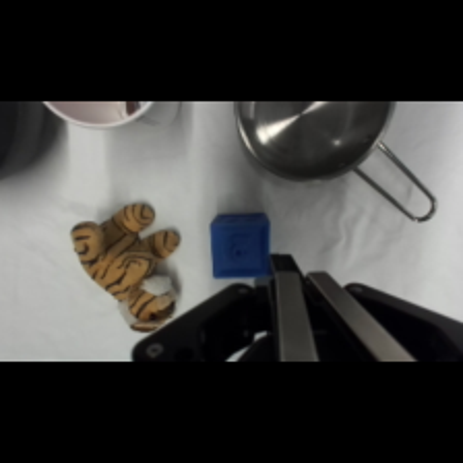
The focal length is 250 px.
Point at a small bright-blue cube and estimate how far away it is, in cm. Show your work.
Pixel: (240, 247)
Opposite edges: (211, 245), (267, 245)
Span in the image = 267 - 211 = 56 px
Physical span: about 5.4 cm
Depth = focal length * physical span / span in the image = 250 * 5.4 / 56 = 24.1 cm
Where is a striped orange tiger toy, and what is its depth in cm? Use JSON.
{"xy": [125, 259], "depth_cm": 23.9}
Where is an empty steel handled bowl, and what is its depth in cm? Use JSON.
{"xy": [315, 137], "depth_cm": 26.4}
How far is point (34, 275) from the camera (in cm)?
31.7
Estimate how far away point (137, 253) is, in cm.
23.8
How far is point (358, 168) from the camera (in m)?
0.246
